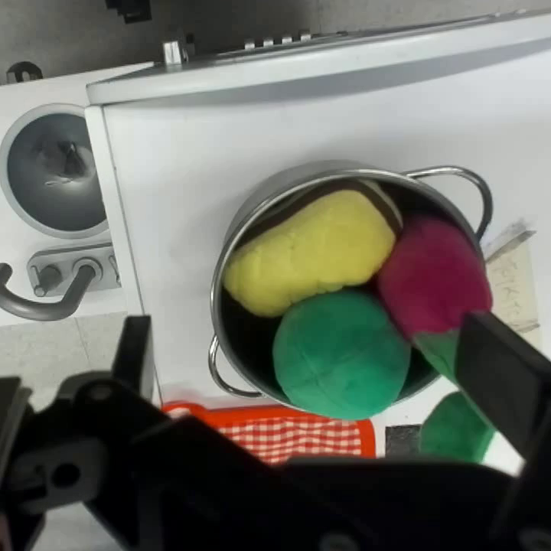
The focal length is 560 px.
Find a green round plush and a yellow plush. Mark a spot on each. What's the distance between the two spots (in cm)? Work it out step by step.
Green round plush: at (341, 350), depth ≈ 23.7 cm
Yellow plush: at (321, 249), depth ≈ 24.1 cm
Gap in the image plane ≈ 4.4 cm
Depth gap = 24.1 − 23.7 = 0.4 cm
Distance = √(gap in the image plane² + depth gap²) = √(4.4² + 0.4²) = 4.4 cm
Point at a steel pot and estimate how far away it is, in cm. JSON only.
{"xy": [242, 337], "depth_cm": 27.7}
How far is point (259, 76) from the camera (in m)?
0.228
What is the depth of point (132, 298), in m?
0.313
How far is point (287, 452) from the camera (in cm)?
34.1
